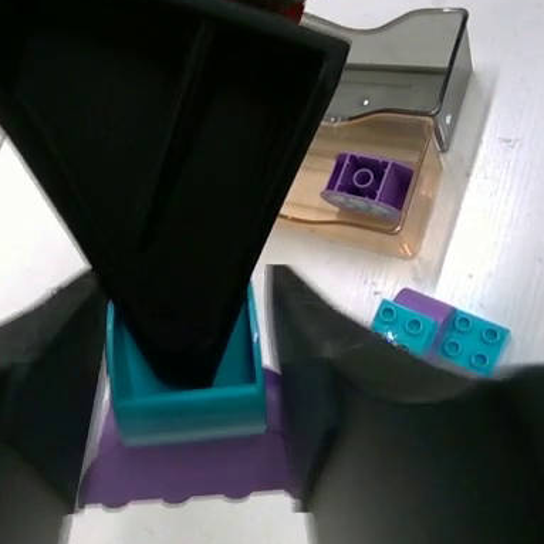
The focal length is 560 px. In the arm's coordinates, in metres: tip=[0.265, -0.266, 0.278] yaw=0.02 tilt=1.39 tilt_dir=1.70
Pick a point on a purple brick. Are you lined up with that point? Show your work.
Purple brick: pixel (191, 470)
Going straight down, the gripper lands at: (409, 399)
Error right in the picture ≈ -0.002 m
Error up in the picture ≈ -0.048 m
Picture right, in the arm's axes = (cos(yaw), sin(yaw)) = (cos(0.02), sin(0.02)) = (1.000, 0.020)
Picture up, in the arm's axes = (-sin(yaw), cos(yaw)) = (-0.020, 1.000)
Move = error right × picture right + error up × picture up = -0.002 × (1.000, 0.020) + (-0.048) × (-0.020, 1.000) = (-0.001, -0.048) m
Target = tip + move = (0.265, -0.266) + (-0.001, -0.048) = (0.264, -0.314) m
Distance to move = √((-0.001)² + (-0.048)²) = 0.048 m
Lined up (within 0.02 m)? 0.048 ≥ 0.02, so no
